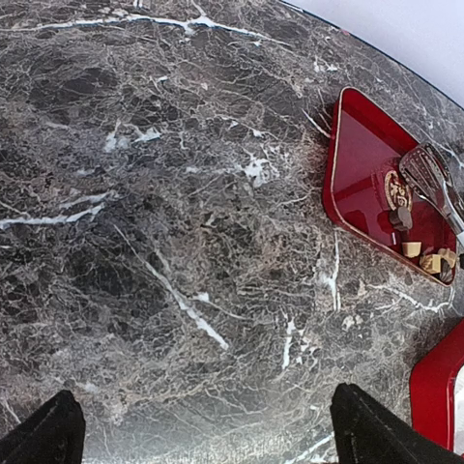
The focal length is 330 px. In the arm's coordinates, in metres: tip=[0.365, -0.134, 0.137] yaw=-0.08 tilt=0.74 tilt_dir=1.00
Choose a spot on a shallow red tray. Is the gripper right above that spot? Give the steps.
Shallow red tray: at (369, 144)
Going straight down, the gripper lands at: (133, 356)
Gap right in the image: about 0.251 m
Gap up in the image: about 0.200 m
Image right, in the arm's axes = (cos(yaw), sin(yaw)) = (cos(-0.08), sin(-0.08)) = (0.997, -0.080)
Image up, in the arm's axes = (-sin(yaw), cos(yaw)) = (0.080, 0.997)
Move = gap right * image right + gap up * image up = 0.251 * (0.997, -0.080) + 0.200 * (0.080, 0.997) = (0.266, 0.179) m
Goal = tip + move = (0.365, -0.134) + (0.266, 0.179) = (0.631, 0.045) m
Length of the move = sqrt(0.266^2 + 0.179^2) = 0.321 m
Lined up (within 0.02 m)? 0.321 >= 0.02, so no
